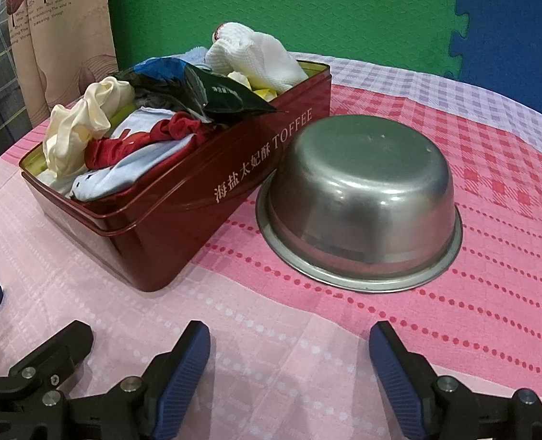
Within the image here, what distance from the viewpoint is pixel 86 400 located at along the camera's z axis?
6.3 cm

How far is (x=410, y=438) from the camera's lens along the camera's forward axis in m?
0.057

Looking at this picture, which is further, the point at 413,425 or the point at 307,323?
the point at 307,323

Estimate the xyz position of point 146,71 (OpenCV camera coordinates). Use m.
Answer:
(-0.077, -0.092, 0.154)

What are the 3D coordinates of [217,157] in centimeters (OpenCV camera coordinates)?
(-2.5, -3.0, 13.7)

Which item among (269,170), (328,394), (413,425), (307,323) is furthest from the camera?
(269,170)

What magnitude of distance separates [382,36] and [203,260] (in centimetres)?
42.5

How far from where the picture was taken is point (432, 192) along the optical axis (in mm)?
109

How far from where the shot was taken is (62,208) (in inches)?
4.81

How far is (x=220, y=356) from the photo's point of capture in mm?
105

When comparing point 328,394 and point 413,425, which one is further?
point 328,394

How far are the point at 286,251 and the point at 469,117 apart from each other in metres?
0.269

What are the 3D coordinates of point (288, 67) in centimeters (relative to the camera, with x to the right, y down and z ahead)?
(1.1, -10.9, 19.1)

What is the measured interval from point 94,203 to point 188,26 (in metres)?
0.555

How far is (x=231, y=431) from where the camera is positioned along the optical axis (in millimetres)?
84

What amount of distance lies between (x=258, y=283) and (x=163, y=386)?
0.216ft

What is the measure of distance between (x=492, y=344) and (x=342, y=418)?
0.239ft

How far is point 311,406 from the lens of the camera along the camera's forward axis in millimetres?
88

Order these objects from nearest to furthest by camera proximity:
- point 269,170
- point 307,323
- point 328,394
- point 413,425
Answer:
point 413,425, point 328,394, point 307,323, point 269,170

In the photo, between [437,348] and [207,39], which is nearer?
[437,348]

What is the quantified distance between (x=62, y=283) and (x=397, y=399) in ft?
0.571

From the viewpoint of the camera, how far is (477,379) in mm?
83

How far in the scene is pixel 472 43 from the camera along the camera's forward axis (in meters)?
0.296
